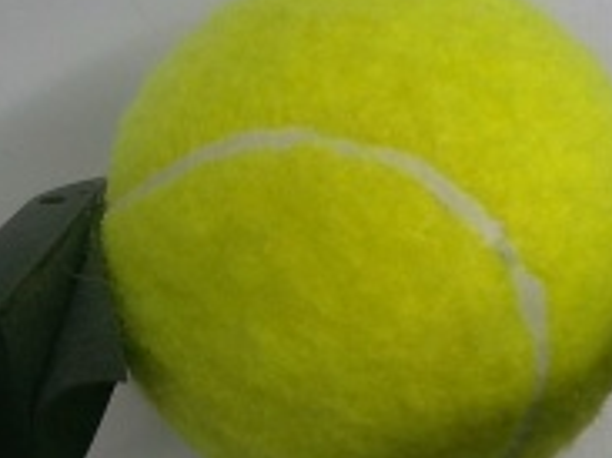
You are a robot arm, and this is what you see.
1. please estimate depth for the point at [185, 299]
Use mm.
65 millimeters
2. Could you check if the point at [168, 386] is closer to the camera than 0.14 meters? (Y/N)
Y
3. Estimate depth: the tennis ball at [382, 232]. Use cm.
5.8 centimeters
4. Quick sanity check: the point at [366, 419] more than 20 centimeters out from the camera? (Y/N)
N
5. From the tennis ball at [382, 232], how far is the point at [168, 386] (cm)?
2.6 centimeters
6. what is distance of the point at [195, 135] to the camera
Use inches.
2.6 inches
